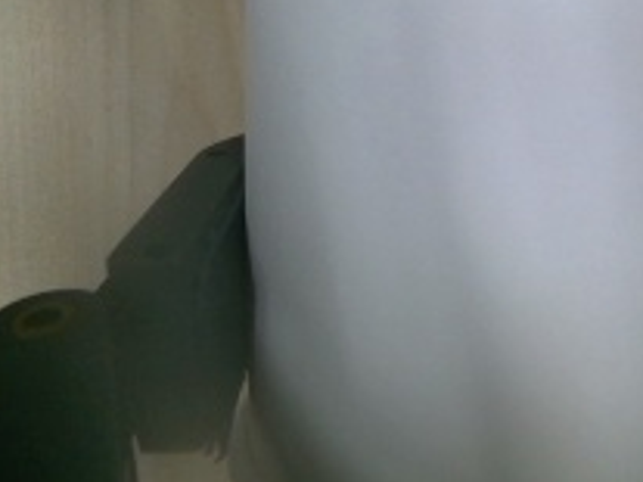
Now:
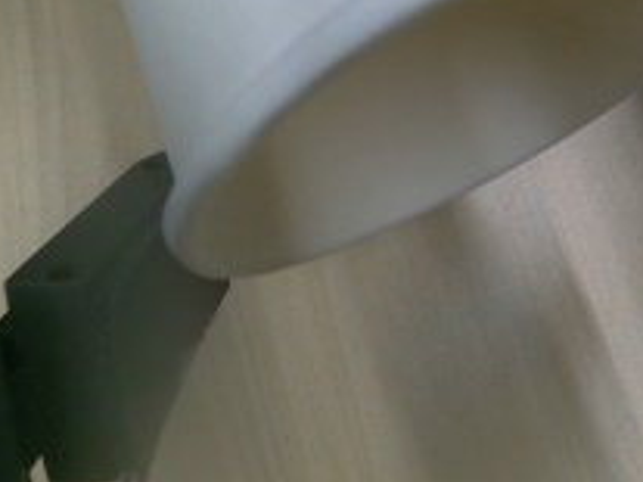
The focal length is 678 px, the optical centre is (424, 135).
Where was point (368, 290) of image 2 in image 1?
hidden
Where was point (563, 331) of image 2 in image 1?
hidden
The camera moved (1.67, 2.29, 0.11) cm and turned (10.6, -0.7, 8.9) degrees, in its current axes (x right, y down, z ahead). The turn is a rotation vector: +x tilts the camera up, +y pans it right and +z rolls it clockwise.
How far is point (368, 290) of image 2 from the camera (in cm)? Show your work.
In image 1: hidden, so can't triangulate
Depth ≈ 14.1 cm
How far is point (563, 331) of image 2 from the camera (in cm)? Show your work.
In image 1: hidden, so can't triangulate
Depth ≈ 14.0 cm
